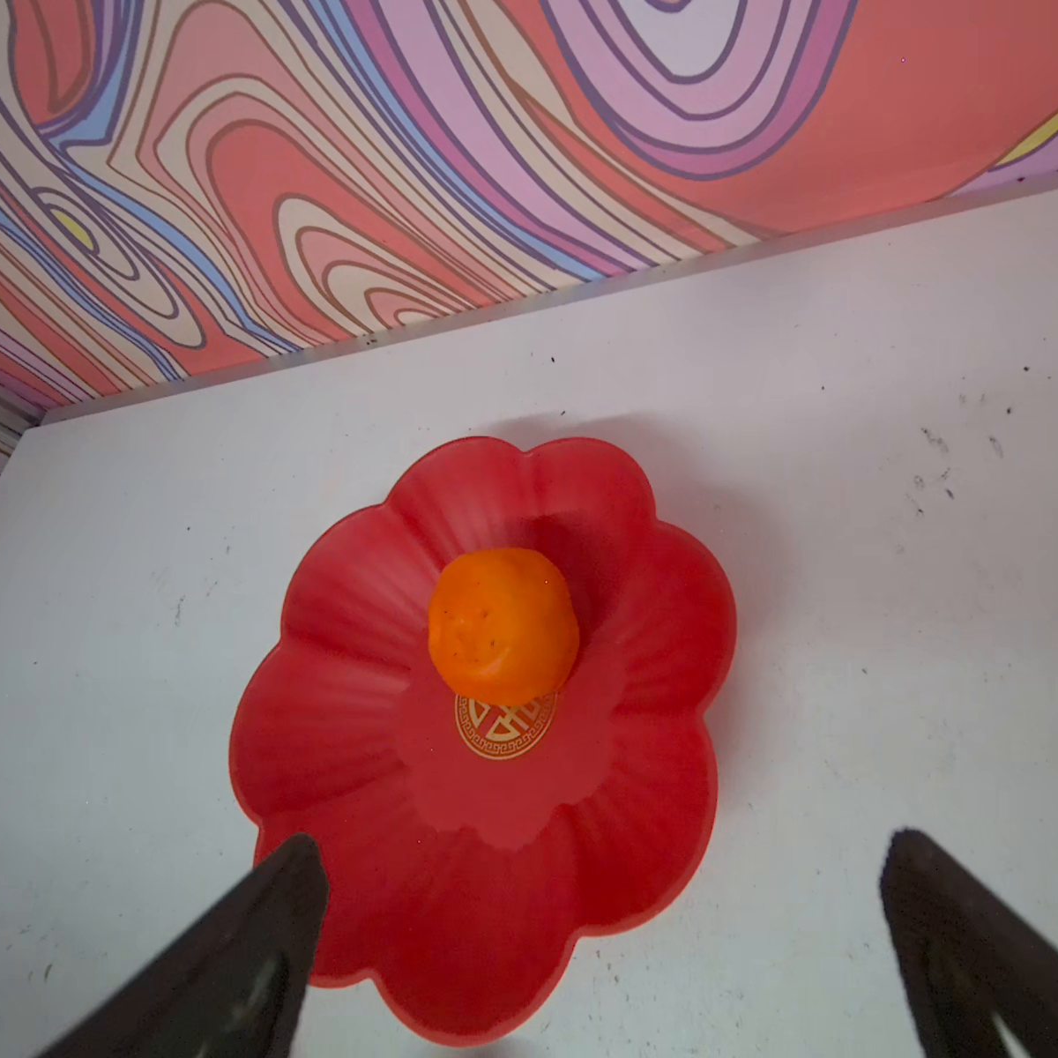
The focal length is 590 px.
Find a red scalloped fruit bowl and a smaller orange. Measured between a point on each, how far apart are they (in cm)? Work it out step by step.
Red scalloped fruit bowl: pixel (514, 831), depth ≈ 29.0 cm
Smaller orange: pixel (502, 614), depth ≈ 27.0 cm
Difference in the image plane ≈ 10.2 cm
Depth difference = 29.0 − 27.0 = 2.0 cm
Distance = √(difference in the image plane² + depth difference²) = √(10.2² + 2.0²) = 10.4 cm
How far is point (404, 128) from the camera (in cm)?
39.6
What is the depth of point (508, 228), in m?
0.449
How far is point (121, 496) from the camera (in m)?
0.515
